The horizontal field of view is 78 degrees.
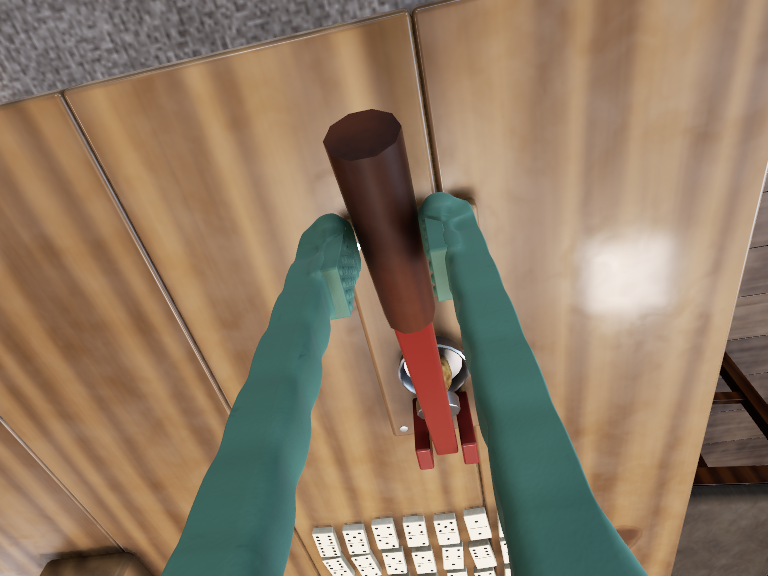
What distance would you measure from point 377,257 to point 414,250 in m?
0.014

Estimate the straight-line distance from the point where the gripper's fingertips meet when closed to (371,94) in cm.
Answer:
16.2

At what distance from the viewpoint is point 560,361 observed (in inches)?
16.34

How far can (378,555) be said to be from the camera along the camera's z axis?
58.9 cm

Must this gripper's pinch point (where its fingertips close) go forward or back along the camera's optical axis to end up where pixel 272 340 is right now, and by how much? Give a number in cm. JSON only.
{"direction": "back", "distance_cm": 6.1}

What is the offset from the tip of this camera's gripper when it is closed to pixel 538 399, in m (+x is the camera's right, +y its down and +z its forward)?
(0.024, 0.037, -0.093)

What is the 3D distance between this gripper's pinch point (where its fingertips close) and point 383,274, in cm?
1.5

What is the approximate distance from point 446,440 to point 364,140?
0.273 meters

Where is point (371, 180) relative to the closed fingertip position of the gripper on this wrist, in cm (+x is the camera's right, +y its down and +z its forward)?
(-0.6, -1.4, -3.2)

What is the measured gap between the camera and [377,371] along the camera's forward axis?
39.9cm

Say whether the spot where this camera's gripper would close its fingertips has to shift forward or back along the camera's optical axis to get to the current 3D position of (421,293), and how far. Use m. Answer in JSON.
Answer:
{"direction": "forward", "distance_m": 0.022}

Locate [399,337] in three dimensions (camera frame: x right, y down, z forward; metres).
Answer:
(0.007, 0.024, 0.226)

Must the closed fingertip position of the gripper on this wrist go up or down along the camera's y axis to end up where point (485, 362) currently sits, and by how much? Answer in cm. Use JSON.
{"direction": "down", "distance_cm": 3.2}

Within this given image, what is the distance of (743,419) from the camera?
152.8 cm

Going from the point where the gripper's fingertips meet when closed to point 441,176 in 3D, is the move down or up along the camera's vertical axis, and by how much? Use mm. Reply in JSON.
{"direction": "up", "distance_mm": 59}

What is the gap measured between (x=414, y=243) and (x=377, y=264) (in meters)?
0.016

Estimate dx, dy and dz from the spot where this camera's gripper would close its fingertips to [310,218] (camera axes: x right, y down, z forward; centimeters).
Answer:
(-5.5, -3.2, 17.1)

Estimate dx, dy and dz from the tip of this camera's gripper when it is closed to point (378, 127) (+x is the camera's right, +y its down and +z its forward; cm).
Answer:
(-0.3, -3.0, -3.2)

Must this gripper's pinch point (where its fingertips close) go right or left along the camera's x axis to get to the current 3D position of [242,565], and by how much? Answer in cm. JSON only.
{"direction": "left", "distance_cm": 2.1}

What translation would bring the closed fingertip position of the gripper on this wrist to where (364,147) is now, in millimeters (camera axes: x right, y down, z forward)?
(-7, -23, -36)
